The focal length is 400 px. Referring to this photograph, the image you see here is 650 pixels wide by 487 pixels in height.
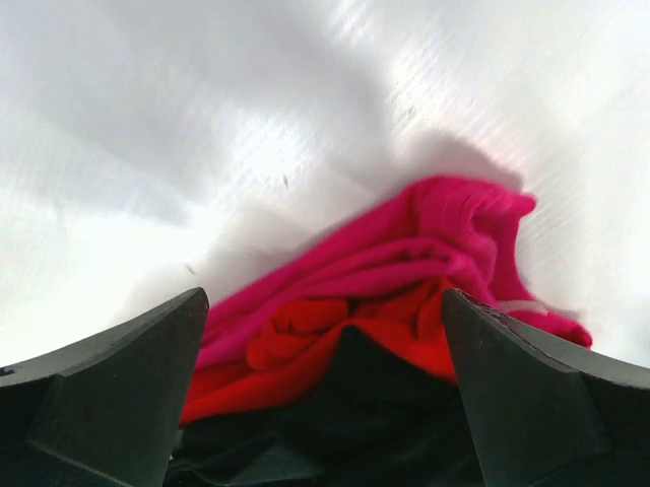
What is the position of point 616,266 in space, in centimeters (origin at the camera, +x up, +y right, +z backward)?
(-0.9, 16.5, -22.4)

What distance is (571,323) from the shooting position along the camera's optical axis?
24.4 centimetres

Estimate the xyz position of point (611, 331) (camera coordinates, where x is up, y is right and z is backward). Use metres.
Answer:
(-0.057, 0.200, -0.277)

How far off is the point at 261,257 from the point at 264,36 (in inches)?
3.78

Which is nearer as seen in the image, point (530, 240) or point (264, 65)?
point (264, 65)

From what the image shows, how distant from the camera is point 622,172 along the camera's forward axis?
0.561ft

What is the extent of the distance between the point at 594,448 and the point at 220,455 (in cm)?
15.4

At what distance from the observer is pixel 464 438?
0.165m

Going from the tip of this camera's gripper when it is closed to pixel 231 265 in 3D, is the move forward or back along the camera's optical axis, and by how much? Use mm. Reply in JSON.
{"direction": "forward", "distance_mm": 38}

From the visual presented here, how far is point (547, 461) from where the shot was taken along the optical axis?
0.255 ft

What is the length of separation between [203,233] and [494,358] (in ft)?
0.410

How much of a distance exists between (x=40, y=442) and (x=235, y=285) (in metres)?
0.134

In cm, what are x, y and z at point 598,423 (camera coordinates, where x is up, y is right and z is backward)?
(-2.8, 4.3, -6.3)

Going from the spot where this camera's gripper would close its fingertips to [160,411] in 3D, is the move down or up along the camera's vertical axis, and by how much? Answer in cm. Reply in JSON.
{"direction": "down", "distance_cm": 2.7}

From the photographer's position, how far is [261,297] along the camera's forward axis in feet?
0.606

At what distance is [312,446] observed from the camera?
6.71 inches

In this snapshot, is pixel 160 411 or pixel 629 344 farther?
pixel 629 344

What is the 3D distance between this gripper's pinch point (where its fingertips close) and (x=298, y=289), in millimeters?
28

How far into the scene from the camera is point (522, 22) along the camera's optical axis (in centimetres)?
12.4

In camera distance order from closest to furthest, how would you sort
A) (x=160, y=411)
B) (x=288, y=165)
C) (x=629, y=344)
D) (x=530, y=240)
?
(x=160, y=411) → (x=288, y=165) → (x=530, y=240) → (x=629, y=344)

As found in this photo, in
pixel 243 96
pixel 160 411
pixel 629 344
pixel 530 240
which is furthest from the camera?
pixel 629 344

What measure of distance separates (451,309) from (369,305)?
40 mm

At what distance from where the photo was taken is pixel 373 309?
16.7 cm

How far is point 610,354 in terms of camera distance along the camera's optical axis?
11.91 inches

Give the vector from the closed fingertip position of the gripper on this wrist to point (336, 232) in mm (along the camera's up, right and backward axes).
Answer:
(24, 5, -23)

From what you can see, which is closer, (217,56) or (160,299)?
(217,56)

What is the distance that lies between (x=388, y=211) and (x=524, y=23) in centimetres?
7.7
